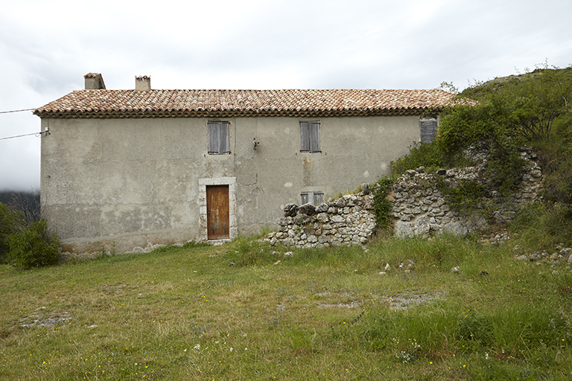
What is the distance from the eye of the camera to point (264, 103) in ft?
46.2

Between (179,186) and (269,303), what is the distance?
8926 millimetres

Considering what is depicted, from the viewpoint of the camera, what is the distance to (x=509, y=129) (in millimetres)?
8539

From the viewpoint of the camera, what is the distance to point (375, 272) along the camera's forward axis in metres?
6.94

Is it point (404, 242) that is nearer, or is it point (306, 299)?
point (306, 299)

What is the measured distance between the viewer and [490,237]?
27.2ft

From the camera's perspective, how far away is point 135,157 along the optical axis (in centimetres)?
1310

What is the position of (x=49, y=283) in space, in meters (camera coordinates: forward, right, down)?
(8.09, -5.39, 2.13)

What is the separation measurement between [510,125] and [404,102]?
19.8 feet

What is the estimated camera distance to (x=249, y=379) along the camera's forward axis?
3.13 metres

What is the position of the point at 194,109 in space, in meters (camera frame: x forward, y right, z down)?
(13.08, -3.36, -3.00)

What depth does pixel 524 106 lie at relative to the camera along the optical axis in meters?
8.48

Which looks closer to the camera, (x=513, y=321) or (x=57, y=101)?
(x=513, y=321)

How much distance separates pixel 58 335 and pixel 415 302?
4.60 meters

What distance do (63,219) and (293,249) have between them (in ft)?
29.1

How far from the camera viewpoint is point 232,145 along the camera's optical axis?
13.5 metres

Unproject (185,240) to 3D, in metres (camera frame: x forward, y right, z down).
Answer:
(13.03, -3.70, 1.84)

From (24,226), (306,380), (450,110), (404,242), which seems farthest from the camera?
(24,226)

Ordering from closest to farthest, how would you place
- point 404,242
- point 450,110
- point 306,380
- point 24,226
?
point 306,380 → point 404,242 → point 450,110 → point 24,226

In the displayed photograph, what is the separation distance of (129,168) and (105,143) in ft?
4.21

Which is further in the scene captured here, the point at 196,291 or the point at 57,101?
the point at 57,101

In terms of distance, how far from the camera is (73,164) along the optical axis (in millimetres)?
12828

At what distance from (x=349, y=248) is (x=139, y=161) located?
8598 mm
